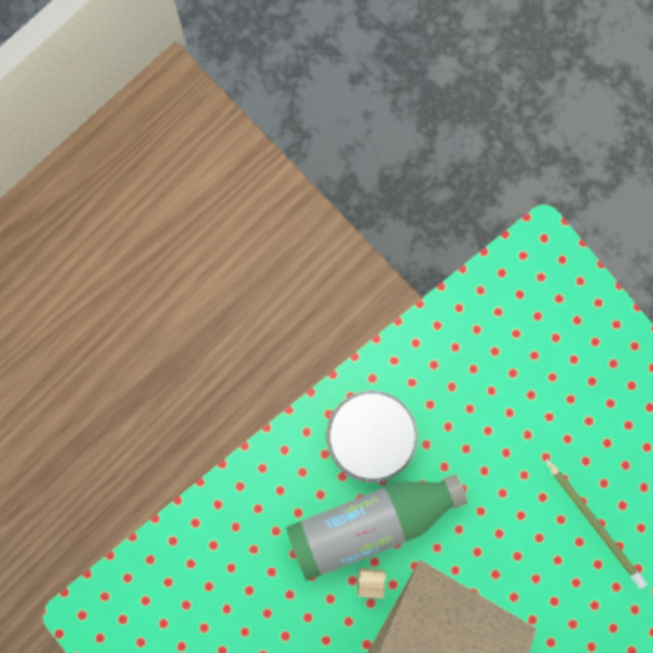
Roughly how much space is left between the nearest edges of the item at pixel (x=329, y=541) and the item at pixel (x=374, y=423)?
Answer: 0.2in
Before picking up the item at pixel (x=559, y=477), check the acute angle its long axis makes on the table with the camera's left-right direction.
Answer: 53 deg
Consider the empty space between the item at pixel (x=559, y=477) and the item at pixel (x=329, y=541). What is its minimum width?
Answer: 3.5in
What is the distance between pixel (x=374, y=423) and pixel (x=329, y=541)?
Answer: 4.5in
